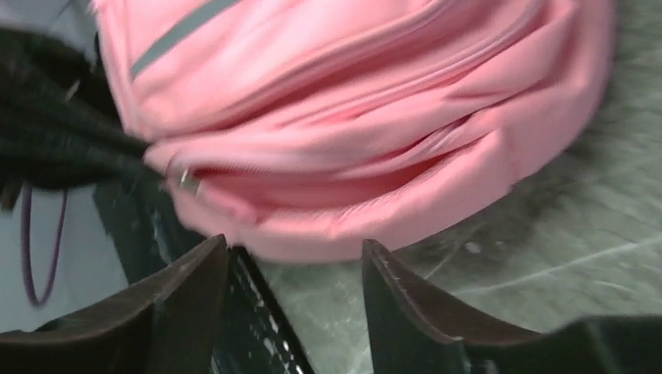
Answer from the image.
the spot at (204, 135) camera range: 23 cm.
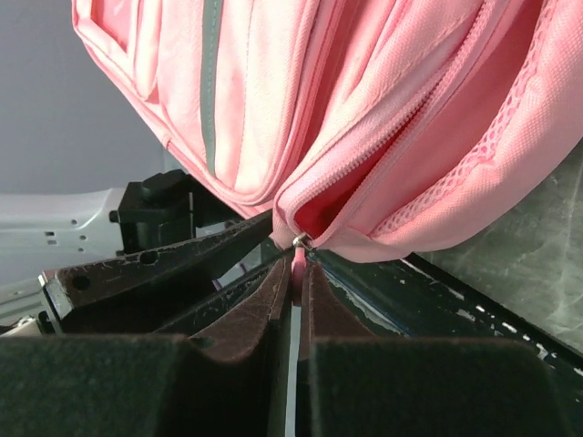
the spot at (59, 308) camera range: 20 cm.
